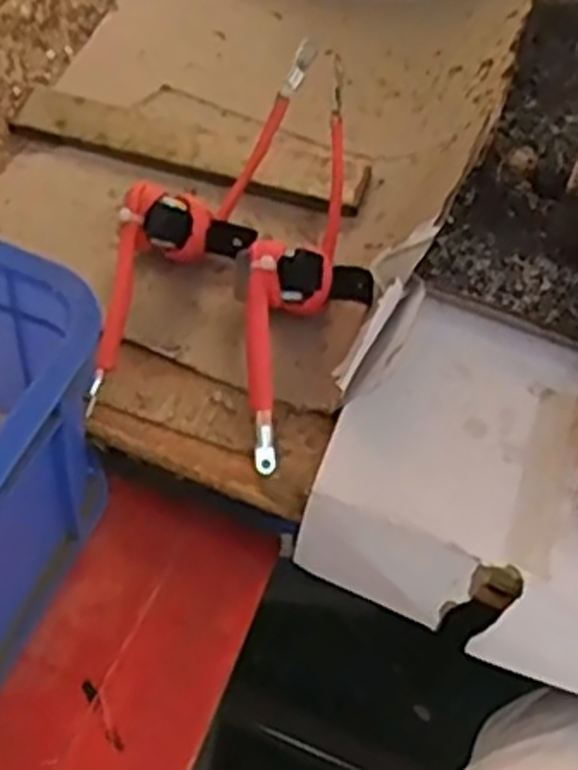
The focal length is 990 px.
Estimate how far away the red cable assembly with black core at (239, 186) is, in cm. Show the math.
Endpoints: (317, 44), (95, 362)
Physical size ≈ 28.5 cm
Size in pixels = √((317 − 95)² + (362 − 44)²) = 388 px
Depth = focal length × physical size / size in pixels = 990 × 28.5 / 388 = 72.7 cm
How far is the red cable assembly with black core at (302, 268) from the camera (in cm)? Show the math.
Endpoints: (339, 57), (262, 475)
Physical size ≈ 31.1 cm
Size in pixels = √((339 − 262)² + (475 − 57)²) = 425 px
Depth = focal length × physical size / size in pixels = 990 × 31.1 / 425 = 72.4 cm
